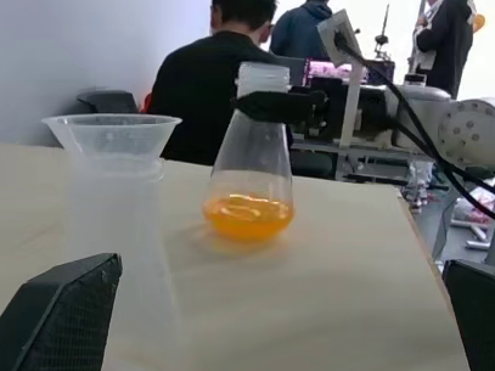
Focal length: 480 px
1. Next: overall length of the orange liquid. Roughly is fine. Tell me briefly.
The length of the orange liquid is about 8 centimeters.
